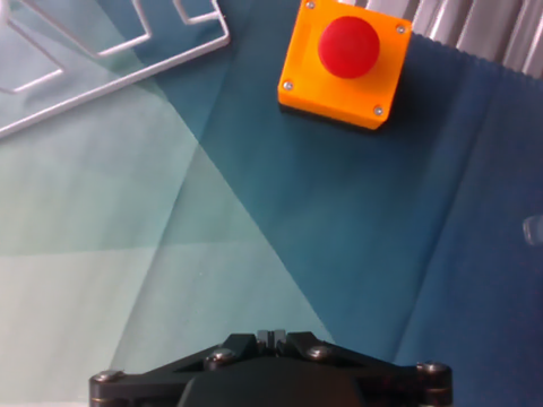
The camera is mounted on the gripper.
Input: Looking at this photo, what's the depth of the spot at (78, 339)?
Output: 41 centimeters
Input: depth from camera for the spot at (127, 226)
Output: 41 centimeters
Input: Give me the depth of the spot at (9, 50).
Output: 42 centimeters
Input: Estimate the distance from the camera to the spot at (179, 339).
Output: 41 centimeters
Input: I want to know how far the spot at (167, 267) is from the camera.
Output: 41 centimeters
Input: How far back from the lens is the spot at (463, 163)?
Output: 41 centimeters
